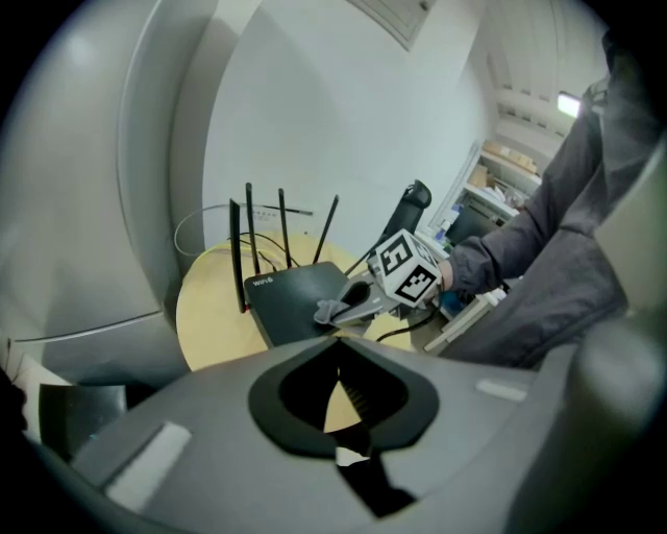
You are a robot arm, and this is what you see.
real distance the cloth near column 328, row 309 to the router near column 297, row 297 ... 8.0 centimetres.
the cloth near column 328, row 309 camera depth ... 26.5 centimetres.
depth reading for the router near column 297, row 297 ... 31.0 centimetres.
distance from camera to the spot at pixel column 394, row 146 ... 60.8 centimetres.
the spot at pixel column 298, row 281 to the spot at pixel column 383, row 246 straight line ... 19.8 centimetres.
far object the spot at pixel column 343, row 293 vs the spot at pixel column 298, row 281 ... The spot at pixel column 298, row 281.
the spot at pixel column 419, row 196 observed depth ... 98.3 centimetres.
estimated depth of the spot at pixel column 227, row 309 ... 27.1 centimetres.
